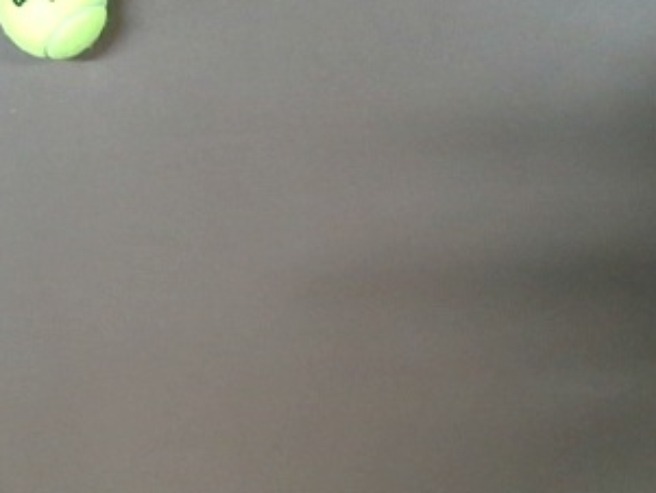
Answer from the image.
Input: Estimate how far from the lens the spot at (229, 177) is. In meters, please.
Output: 0.587m
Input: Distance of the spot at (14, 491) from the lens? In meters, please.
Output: 0.623m
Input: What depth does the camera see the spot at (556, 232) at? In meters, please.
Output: 0.623m
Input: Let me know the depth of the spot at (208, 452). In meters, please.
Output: 0.633m
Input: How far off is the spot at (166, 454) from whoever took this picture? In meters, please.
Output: 0.629m
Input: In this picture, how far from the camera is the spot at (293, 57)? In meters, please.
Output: 0.573m
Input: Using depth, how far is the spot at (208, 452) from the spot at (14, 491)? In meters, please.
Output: 0.155m
